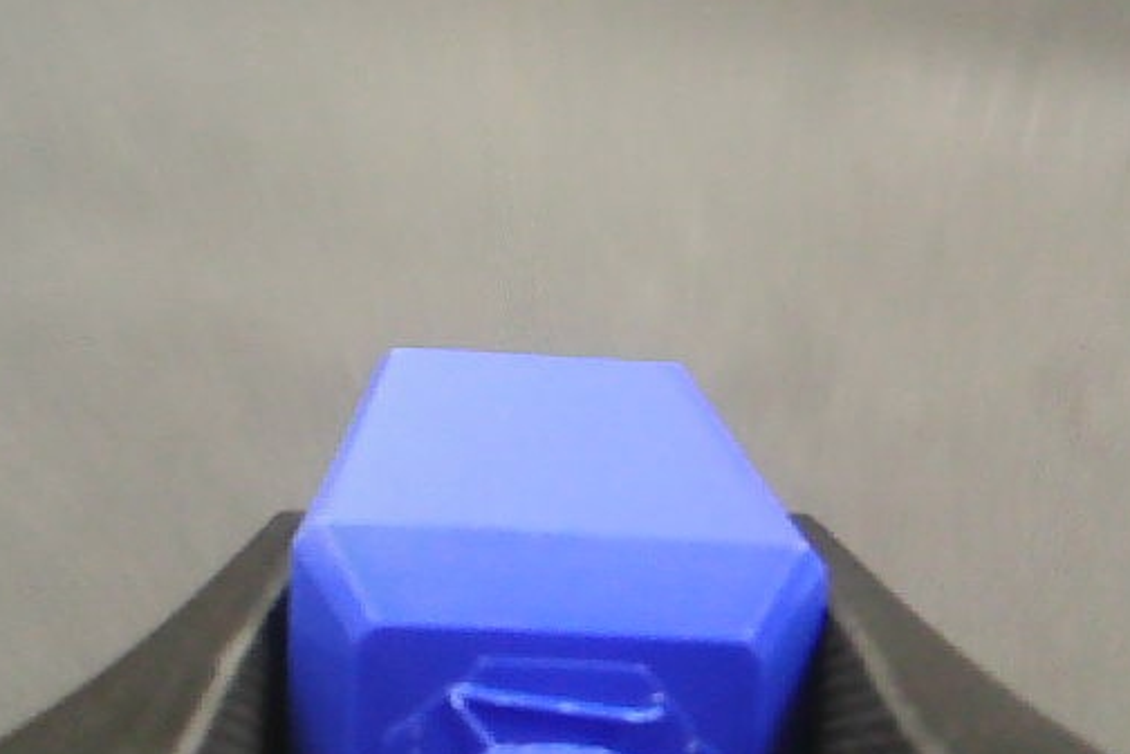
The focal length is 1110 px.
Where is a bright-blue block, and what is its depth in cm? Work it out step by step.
Pixel: (557, 593)
Endpoints: (290, 619), (819, 624)
Size in the image = √((819 - 290)² + (624 - 619)²) = 529 px
Real size ≈ 4.5 cm
Distance from the camera = focal length · real size / size in the image = 1110 · 4.5 / 529 = 9.4 cm
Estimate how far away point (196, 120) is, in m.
0.528
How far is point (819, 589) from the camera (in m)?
0.098
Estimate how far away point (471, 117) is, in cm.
53.0
